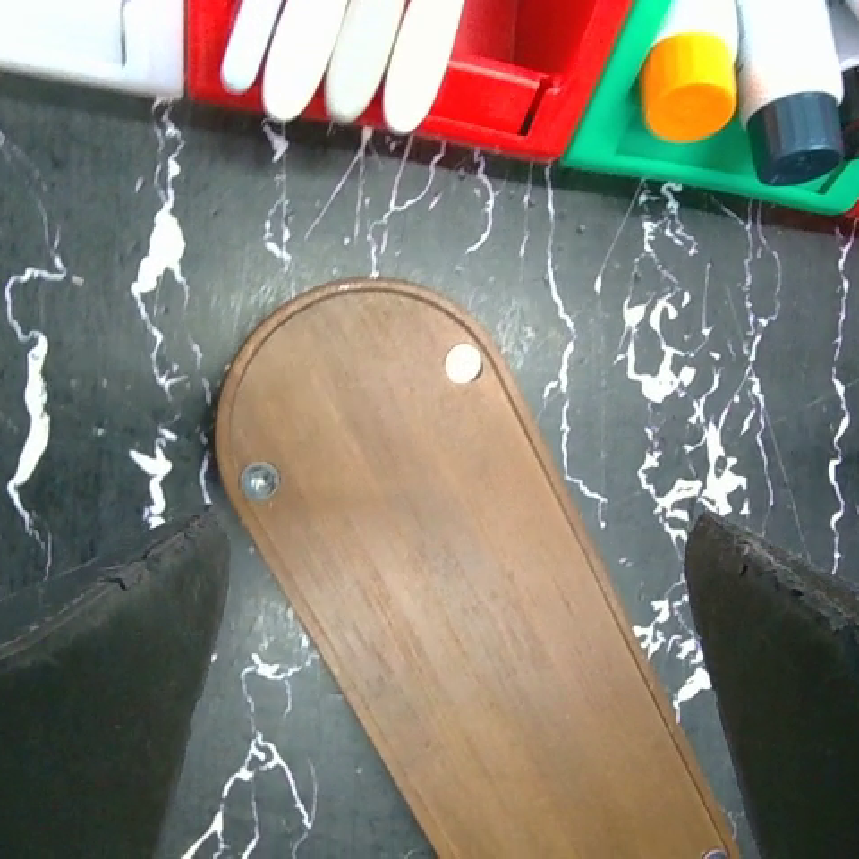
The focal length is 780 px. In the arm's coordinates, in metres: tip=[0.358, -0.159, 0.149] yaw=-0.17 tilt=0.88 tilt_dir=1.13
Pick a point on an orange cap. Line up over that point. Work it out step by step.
Orange cap: pixel (689, 63)
Going straight down, the gripper lands at: (358, 478)
Offset right in the picture ≈ 0.089 m
Offset up in the picture ≈ 0.124 m
Picture right, in the arm's axes = (cos(yaw), sin(yaw)) = (cos(-0.17), sin(-0.17)) = (0.986, -0.169)
Picture up, in the arm's axes = (-sin(yaw), cos(yaw)) = (0.169, 0.986)
Move = offset right · picture right + offset up · picture up = 0.089 · (0.986, -0.169) + 0.124 · (0.169, 0.986) = (0.109, 0.107) m
Goal = tip + move = (0.358, -0.159) + (0.109, 0.107) = (0.467, -0.052) m
Length of the move = √(0.109² + 0.107²) = 0.153 m
Already lined up (within 0.02 m)? 0.153 ≥ 0.02, so no
